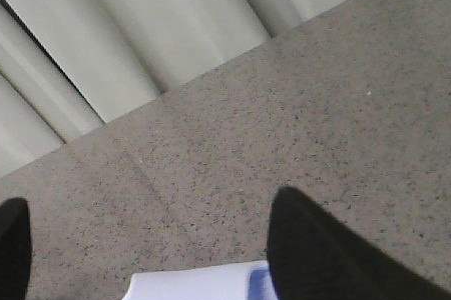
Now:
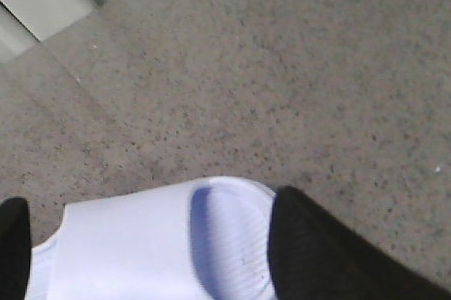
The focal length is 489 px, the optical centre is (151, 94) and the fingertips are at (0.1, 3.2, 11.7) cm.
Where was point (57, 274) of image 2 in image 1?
out of view
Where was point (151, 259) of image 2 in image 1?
out of view
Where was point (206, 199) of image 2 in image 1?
[263, 281]
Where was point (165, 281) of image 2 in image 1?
out of view
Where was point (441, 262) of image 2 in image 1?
out of view
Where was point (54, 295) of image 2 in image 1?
out of view
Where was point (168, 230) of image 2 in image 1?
out of view
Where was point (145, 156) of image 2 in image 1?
[203, 237]
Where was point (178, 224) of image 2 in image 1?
out of view
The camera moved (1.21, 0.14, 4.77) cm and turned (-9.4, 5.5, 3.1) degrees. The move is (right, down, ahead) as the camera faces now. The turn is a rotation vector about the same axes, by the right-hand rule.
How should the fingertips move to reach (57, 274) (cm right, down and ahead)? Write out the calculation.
Match in image 1: out of view, so can't triangulate
Estimated depth ≈ 25.9 cm
Right of the camera = (x − centre x) × depth ÷ focal length = (57 − 151) × 25.9 ÷ 489 = -5.0 cm
Down from the camera = (y − centre y) × depth ÷ focal length = (274 − 94) × 25.9 ÷ 489 = 9.5 cm
From the fingertips = (right, down, depth) − fingertips = (-5.0, 9.5, 25.9) − (0.1, 3.2, 11.7) = (-5.1, 6.3, 14.2) cm
Would closing now pinch that exact spot? no
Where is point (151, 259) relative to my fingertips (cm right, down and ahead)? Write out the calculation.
Match in image 1: out of view, so can't triangulate
Estimated depth ≈ 24.9 cm
Right of the camera = (x − centre x) × depth ÷ focal length = (151 − 151) × 24.9 ÷ 489 = 0.0 cm
Down from the camera = (y − centre y) × depth ÷ focal length = (259 − 94) × 24.9 ÷ 489 = 8.4 cm
From the fingertips = (right, down, depth) − fingertips = (0.0, 8.4, 24.9) − (0.1, 3.2, 11.7) = (-0.1, 5.2, 13.2) cm
Would closing now pinch that exact spot? no
